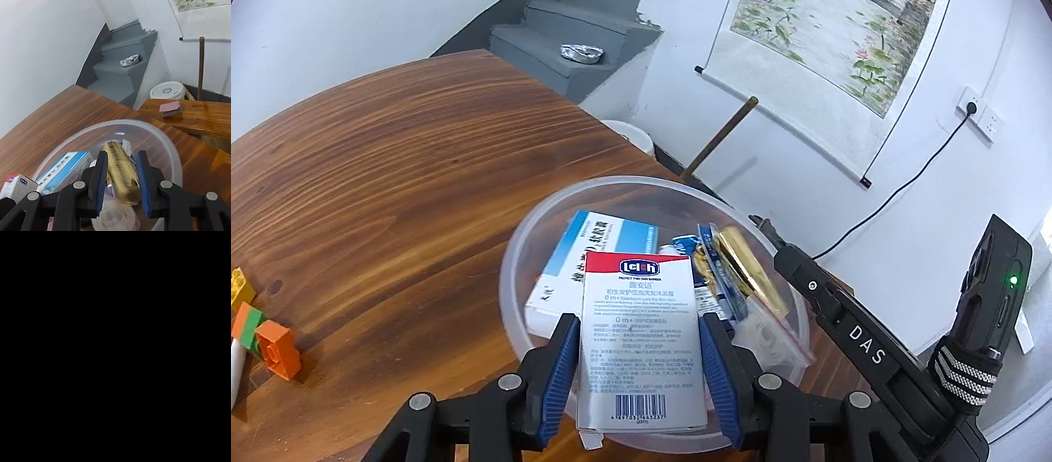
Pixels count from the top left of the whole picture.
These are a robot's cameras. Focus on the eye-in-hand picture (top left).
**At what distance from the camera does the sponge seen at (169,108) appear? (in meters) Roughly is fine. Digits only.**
0.73

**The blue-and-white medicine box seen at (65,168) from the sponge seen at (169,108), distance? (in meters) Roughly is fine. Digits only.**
0.64

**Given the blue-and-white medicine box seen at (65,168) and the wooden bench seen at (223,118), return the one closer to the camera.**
blue-and-white medicine box

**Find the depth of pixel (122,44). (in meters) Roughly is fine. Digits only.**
1.48

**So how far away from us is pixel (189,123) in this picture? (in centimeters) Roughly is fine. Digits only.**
65

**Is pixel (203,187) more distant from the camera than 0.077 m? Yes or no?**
yes

